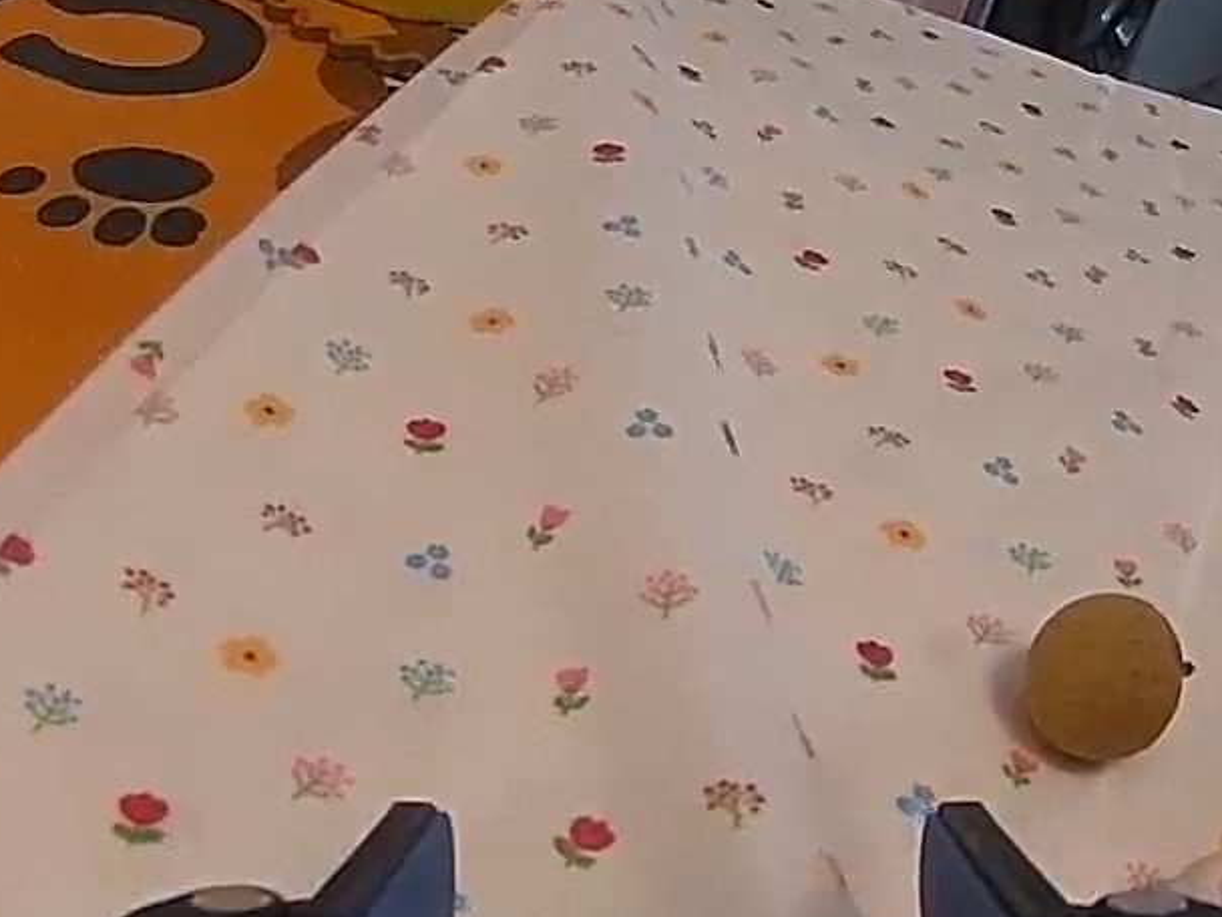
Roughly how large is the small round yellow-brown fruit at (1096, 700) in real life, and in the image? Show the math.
True span ≈ 2.6 cm
Endpoints: (1080, 760), (1126, 596)
Span in pixels = √((1126 − 1080)² + (760 − 596)²) = 170 px
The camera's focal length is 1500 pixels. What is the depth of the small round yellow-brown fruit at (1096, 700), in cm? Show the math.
Depth = focal length × true span ÷ span in pixels = 1500 × 2.6 ÷ 170 = 22.9 cm
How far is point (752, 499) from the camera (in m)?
0.248
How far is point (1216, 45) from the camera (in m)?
2.492
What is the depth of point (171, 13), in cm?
34.8
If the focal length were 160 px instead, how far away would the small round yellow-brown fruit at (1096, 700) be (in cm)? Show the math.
Depth = focal length × true span ÷ span in pixels = 160 × 2.6 ÷ 170 = 2.4 cm
